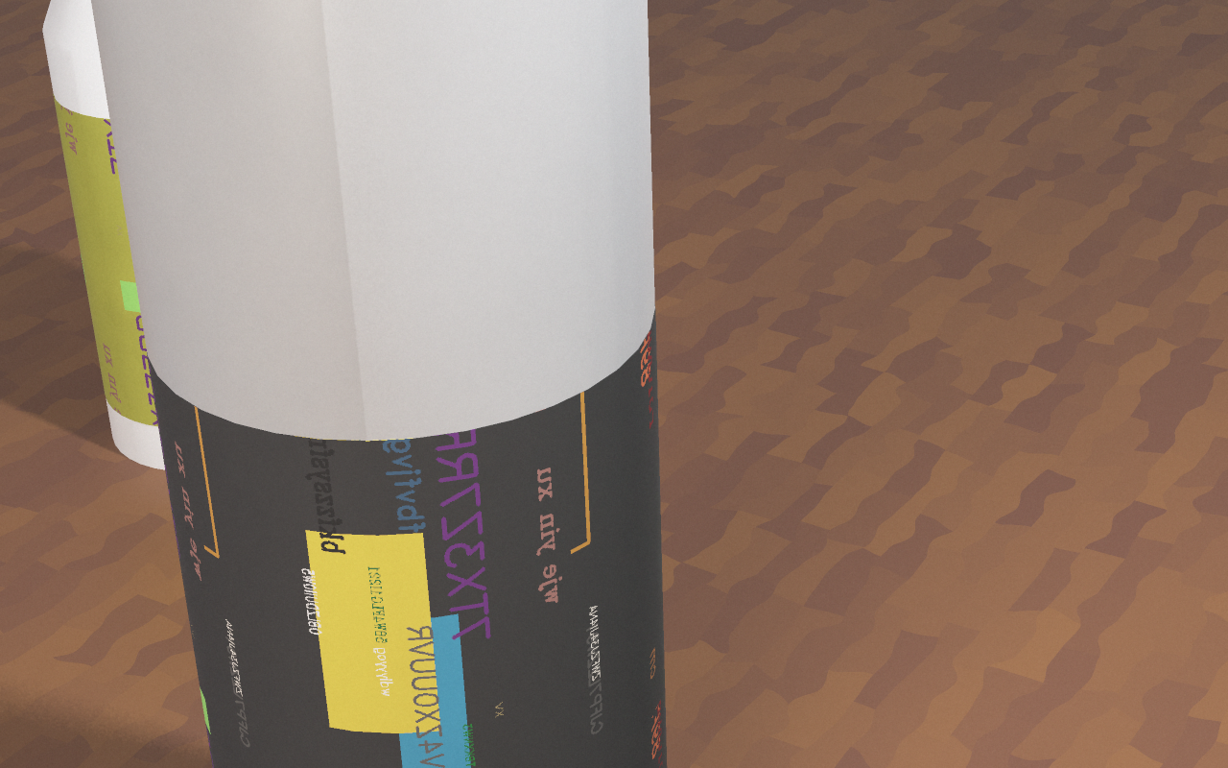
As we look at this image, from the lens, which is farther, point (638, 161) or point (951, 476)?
point (951, 476)

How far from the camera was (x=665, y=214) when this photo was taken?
76.9 cm

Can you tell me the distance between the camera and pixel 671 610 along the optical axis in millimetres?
548

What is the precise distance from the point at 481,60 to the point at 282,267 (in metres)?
0.044

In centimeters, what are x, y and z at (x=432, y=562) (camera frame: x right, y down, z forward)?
(-2.9, 2.9, 33.5)

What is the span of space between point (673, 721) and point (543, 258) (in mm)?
216

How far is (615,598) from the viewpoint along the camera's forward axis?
36.0 cm

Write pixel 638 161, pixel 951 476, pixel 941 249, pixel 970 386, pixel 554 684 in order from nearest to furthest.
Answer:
pixel 638 161
pixel 554 684
pixel 951 476
pixel 970 386
pixel 941 249

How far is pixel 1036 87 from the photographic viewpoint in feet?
2.852

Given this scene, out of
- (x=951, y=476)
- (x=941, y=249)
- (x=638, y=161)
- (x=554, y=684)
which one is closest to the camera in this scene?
(x=638, y=161)

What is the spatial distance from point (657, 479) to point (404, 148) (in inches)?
3.79

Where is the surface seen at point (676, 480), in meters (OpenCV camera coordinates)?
(0.018, 0.028, 0.605)

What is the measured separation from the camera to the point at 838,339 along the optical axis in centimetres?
67.9

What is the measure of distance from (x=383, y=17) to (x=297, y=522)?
0.285 ft

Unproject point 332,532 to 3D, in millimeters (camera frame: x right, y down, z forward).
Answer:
(-45, 24, 332)

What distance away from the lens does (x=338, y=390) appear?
1.048 feet

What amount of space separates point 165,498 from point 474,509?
0.966 feet

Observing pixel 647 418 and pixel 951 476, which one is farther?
pixel 951 476

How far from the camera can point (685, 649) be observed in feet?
1.749

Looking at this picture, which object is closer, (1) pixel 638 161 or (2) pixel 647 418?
(1) pixel 638 161

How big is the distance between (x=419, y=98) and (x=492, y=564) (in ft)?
0.268

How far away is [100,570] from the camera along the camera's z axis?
573 millimetres

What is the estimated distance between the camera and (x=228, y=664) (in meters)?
0.361
